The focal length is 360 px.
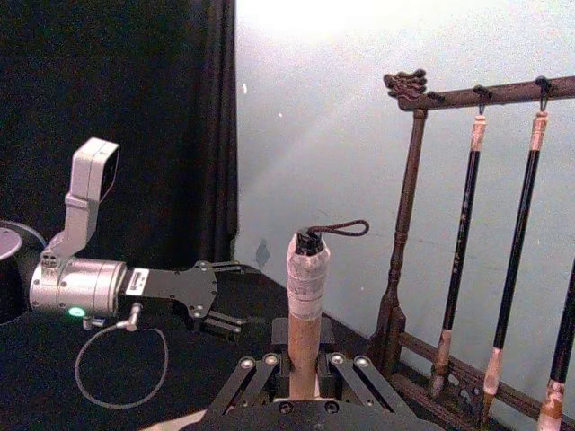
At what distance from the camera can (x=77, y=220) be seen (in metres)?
0.30

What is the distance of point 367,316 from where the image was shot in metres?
0.57

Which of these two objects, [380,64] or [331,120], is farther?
[331,120]

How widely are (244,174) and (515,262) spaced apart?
0.72m

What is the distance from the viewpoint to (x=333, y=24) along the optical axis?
0.61 metres

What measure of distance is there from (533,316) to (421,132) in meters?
0.23

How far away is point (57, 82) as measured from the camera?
2.485ft

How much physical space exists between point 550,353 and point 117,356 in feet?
1.69

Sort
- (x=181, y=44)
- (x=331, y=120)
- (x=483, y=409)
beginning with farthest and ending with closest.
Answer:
(x=181, y=44) > (x=331, y=120) > (x=483, y=409)

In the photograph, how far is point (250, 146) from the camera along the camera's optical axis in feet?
2.90

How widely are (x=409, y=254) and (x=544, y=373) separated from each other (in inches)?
7.77

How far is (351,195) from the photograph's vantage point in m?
0.59

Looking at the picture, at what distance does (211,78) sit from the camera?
2.967 ft

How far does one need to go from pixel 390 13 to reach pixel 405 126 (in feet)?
0.55

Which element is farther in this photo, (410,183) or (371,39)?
(371,39)

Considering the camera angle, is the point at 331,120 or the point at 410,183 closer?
the point at 410,183

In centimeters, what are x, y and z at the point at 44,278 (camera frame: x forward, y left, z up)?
(32.7, 22.5, -5.9)

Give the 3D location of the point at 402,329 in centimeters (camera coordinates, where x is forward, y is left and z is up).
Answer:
(35.8, -11.9, -11.6)

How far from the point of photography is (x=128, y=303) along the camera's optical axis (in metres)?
0.35

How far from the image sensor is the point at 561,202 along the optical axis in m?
0.34

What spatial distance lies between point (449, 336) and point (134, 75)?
84.5cm

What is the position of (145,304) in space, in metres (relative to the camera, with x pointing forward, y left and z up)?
(0.353, 0.140, -0.089)

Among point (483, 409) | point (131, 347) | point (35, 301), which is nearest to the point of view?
point (483, 409)
